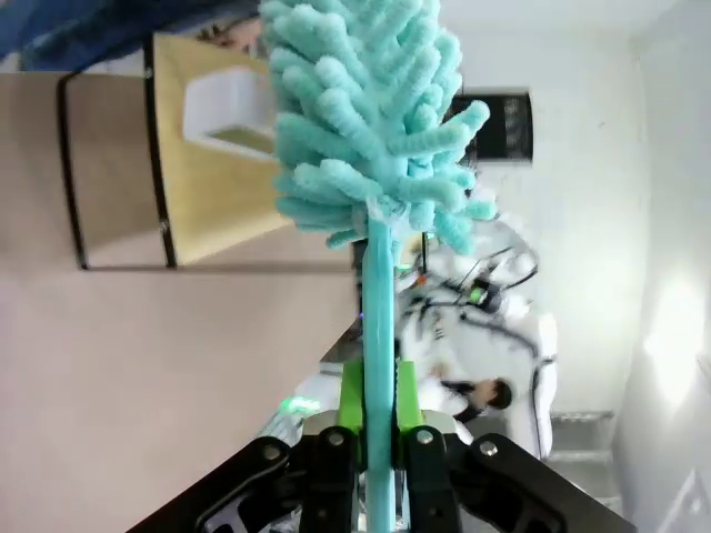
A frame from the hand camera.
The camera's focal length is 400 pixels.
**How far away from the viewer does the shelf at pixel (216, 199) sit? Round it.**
Roughly 35 centimeters from the viewpoint.

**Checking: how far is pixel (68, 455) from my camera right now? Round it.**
33 centimeters.

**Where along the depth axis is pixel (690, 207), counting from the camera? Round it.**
206 centimeters from the camera.

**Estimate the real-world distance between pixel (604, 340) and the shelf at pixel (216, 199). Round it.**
About 386 centimeters.

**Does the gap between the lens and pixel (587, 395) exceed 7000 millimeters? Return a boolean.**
false

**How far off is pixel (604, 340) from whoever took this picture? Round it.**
Maybe 325 centimeters.

